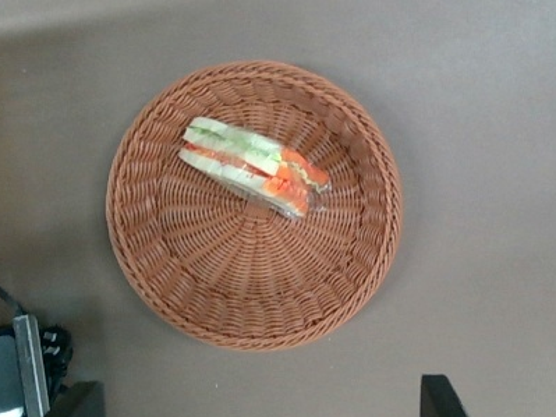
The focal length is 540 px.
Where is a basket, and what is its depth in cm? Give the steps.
Location: (243, 276)
Edges: (106, 205), (402, 205)
Size in the image = 402 − 106 = 296 px
Physical size ≈ 29.3 cm
Distance from the camera = focal length × physical size ÷ size in the image = 540 × 29.3 ÷ 296 = 53.5 cm
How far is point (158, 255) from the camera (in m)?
0.566
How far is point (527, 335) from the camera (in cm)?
63.7
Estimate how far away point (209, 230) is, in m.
0.578
